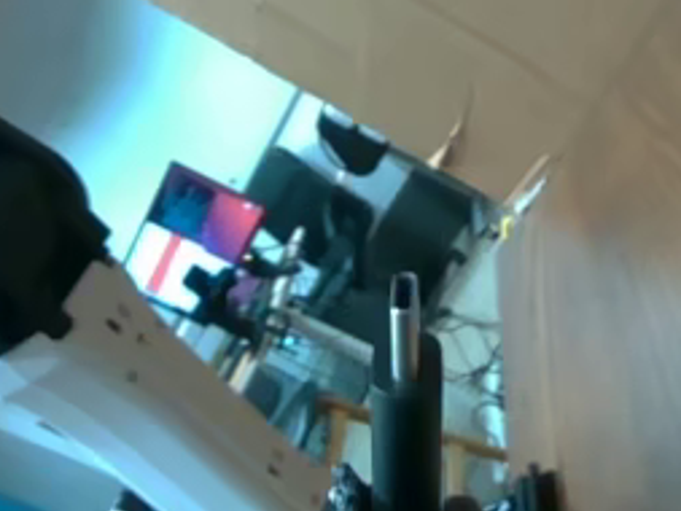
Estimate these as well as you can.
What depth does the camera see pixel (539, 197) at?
approximately 35 in
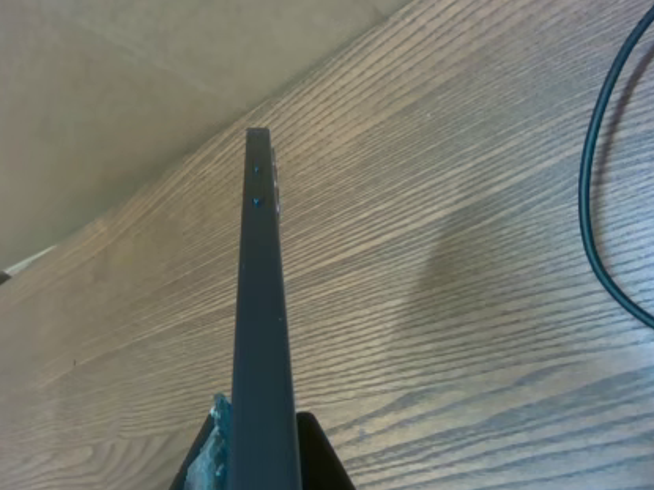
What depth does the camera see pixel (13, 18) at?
approximately 13 in
